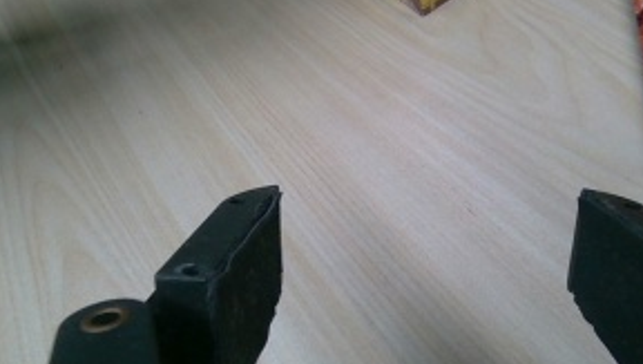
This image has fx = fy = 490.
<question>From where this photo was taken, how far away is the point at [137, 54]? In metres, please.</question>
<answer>Roughly 0.242 m</answer>
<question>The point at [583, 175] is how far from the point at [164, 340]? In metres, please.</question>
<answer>Roughly 0.131 m</answer>
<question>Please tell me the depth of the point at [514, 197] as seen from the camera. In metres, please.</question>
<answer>Roughly 0.148 m</answer>
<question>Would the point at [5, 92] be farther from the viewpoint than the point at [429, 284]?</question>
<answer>Yes</answer>
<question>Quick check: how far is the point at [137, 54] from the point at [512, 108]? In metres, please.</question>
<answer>Roughly 0.176 m</answer>
